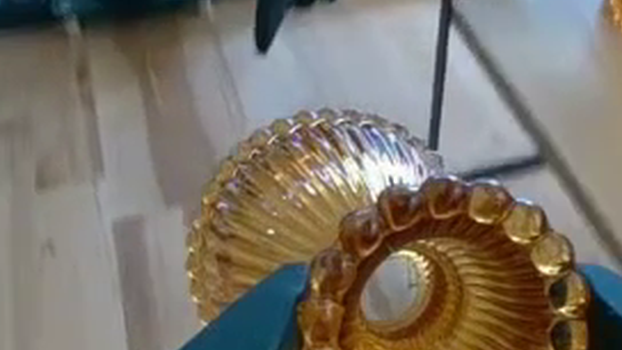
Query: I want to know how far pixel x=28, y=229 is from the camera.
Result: Roughly 48.1 centimetres.
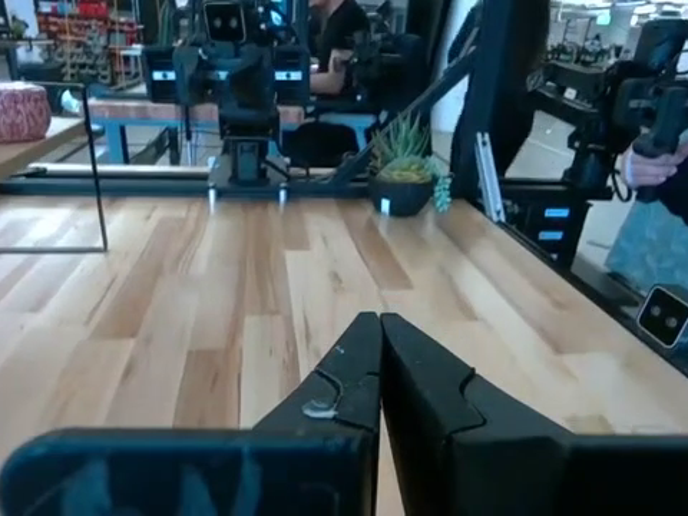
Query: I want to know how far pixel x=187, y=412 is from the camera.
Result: Roughly 31.4 centimetres.
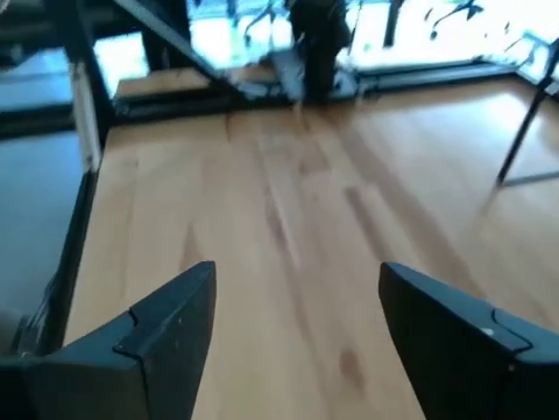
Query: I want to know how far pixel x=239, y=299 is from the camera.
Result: Roughly 37.4 centimetres.
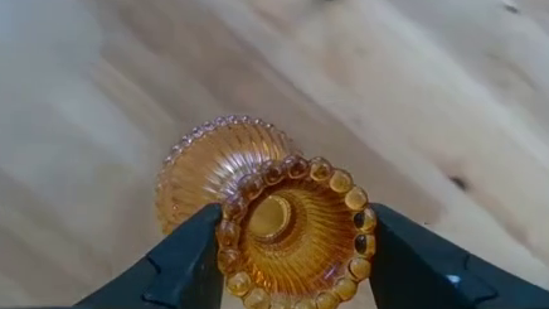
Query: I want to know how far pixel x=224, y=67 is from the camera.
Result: Roughly 18.5 centimetres.
